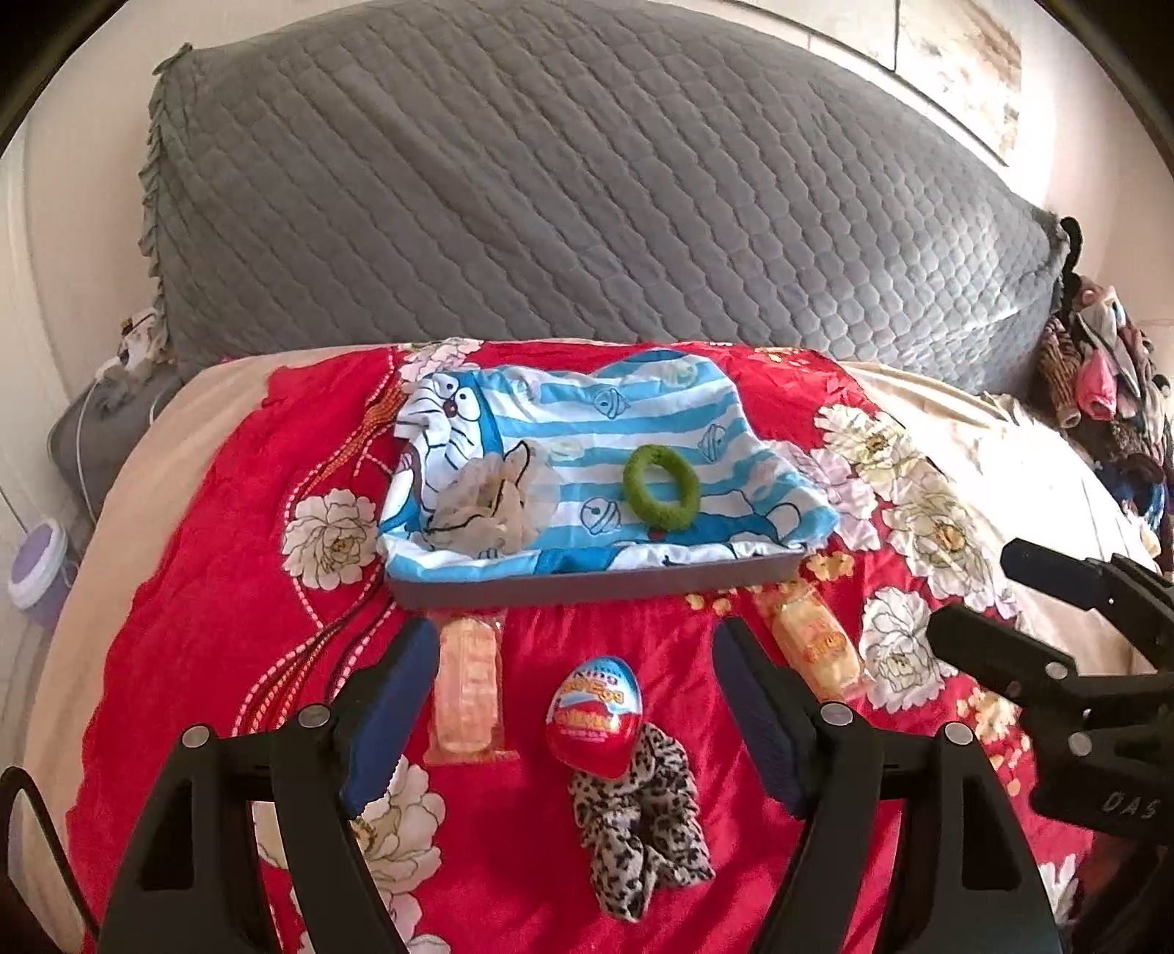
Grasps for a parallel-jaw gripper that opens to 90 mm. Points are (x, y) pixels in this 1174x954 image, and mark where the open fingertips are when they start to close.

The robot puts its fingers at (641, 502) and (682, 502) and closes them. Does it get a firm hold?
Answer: No

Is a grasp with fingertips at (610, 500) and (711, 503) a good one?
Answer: Yes

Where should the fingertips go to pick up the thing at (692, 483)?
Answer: [[608, 484], [710, 499]]

